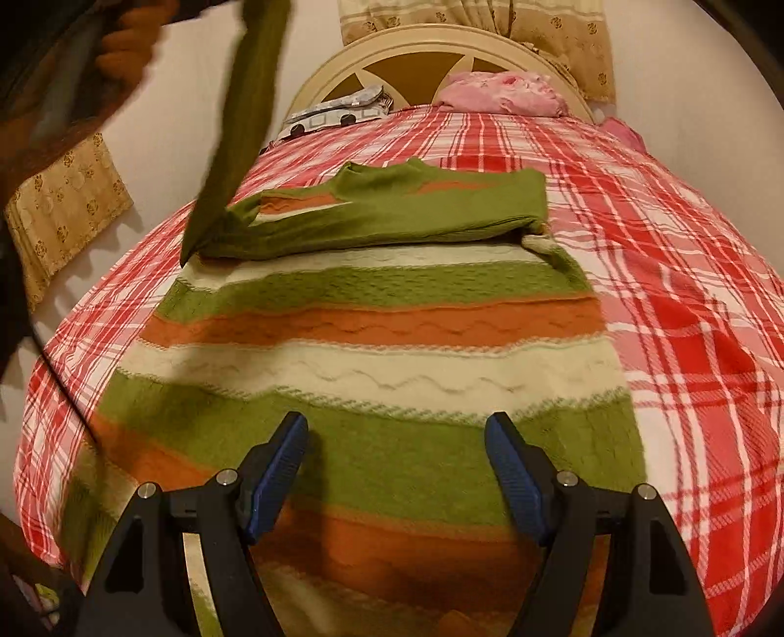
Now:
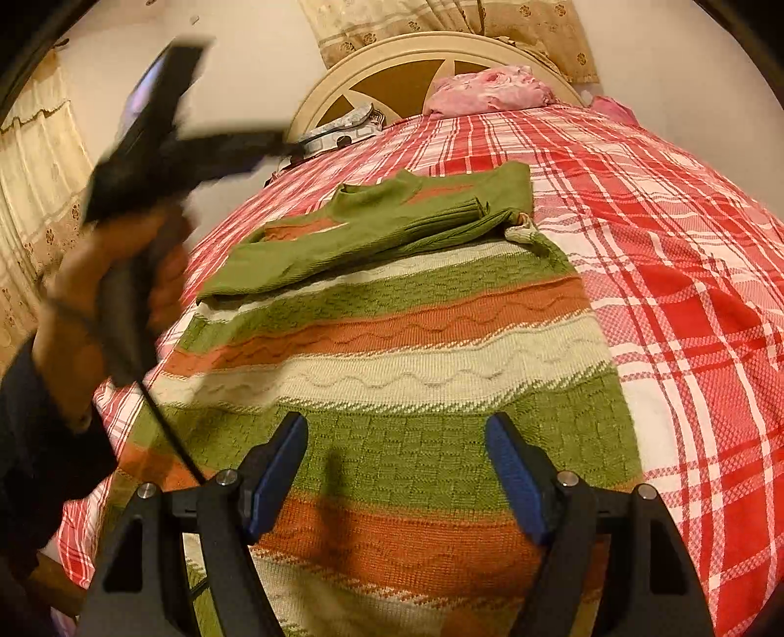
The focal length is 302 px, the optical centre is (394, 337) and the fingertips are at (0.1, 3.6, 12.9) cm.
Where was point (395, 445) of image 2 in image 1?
[409, 454]
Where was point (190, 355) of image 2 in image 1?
[170, 323]
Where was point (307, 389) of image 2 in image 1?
[310, 379]
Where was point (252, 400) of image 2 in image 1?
[241, 384]
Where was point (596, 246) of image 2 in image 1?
[608, 268]
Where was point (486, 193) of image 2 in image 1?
[504, 196]
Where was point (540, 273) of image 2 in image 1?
[559, 287]
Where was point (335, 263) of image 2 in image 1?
[339, 242]
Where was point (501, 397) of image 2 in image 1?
[522, 411]
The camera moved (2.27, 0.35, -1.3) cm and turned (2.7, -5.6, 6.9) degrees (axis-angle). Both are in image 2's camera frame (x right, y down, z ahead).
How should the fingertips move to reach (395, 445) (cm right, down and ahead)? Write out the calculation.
In image 1: (409, 454)
Lens distortion: small
With the camera's turn undone = (409, 454) rotated by (-2.7, 5.6, -6.9) degrees = (455, 468)
Disparity in x = 455 - 395 = 60 px
Pixels from centre = 455 - 394 = 61 px
Depth = (focal length * move right - pixels from centre * move ahead) / disparity = (302 * 2.27 - 61 * (-1.3)) / 60 = (685.54 - (-79.3)) / 60 = 764.84 / 60 = 12.7 cm
Right of the camera: about 0.0 cm
Down from the camera: about 4.8 cm
Offset = (right, down, depth) - fingertips = (0.0, 4.8, 12.7) - (0.1, 3.6, 12.9) = (-0.1, 1.2, -0.2) cm
Between the fingers? maybe
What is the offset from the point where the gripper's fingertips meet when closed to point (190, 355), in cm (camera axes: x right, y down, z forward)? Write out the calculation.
In image 1: (170, 323)
Lens distortion: too large to triangulate
Depth by eye: about 27.7 cm
Right of the camera: about -22.4 cm
Down from the camera: about 2.0 cm
Offset = (right, down, depth) - fingertips = (-22.4, 2.0, 27.7) - (0.1, 3.6, 12.9) = (-22.5, -1.6, 14.8) cm
Between the fingers? no
